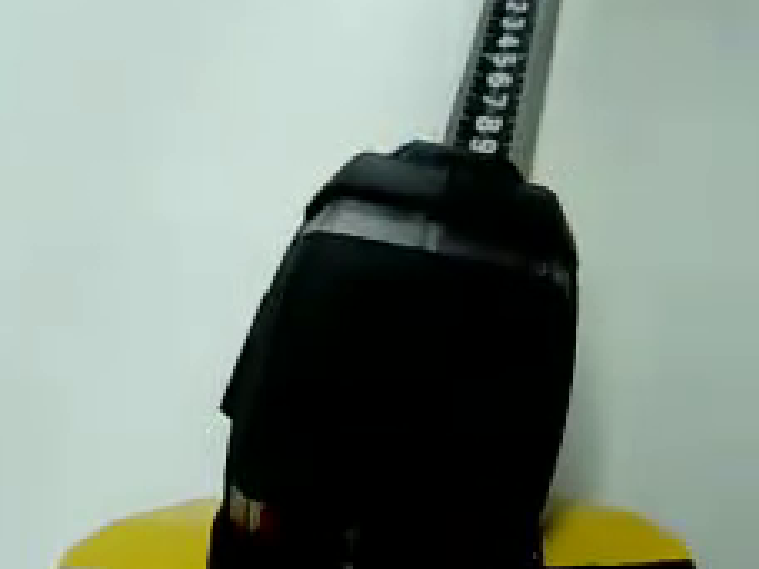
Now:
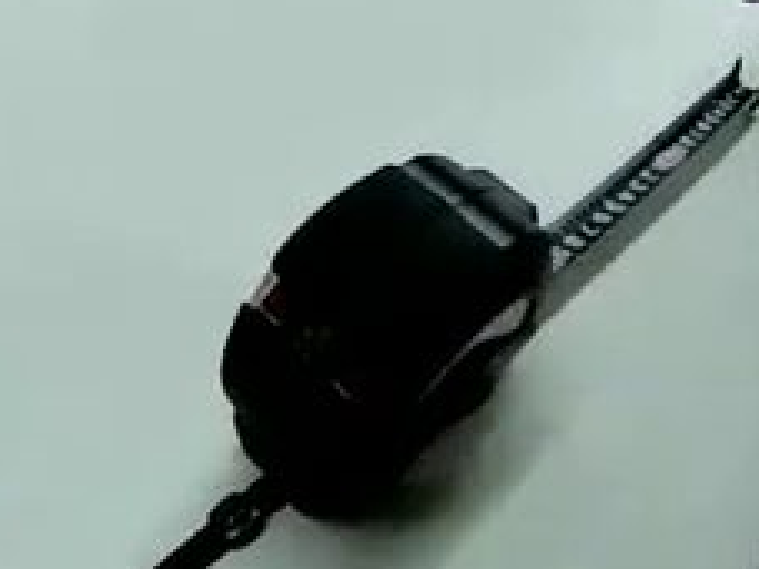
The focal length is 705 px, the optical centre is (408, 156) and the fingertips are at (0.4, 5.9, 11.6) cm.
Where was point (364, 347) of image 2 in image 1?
[439, 504]
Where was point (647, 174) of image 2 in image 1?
[514, 6]
